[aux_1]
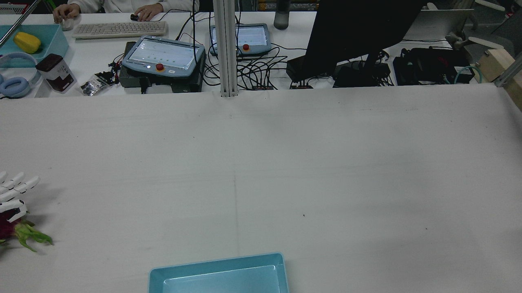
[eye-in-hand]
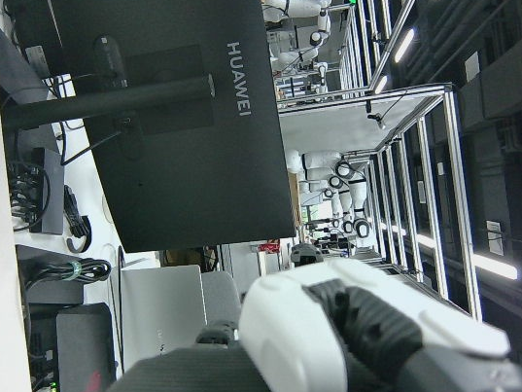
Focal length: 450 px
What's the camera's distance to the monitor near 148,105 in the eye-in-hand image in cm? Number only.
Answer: 63.4
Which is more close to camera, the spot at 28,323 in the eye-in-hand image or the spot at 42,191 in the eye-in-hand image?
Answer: spot at 28,323 in the eye-in-hand image
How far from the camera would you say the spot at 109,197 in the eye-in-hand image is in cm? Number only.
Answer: 77.4
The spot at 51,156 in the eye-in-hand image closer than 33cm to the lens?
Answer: no
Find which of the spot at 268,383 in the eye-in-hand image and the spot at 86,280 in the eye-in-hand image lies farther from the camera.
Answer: spot at 86,280 in the eye-in-hand image
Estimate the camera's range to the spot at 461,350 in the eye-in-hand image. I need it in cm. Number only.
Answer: 7.4
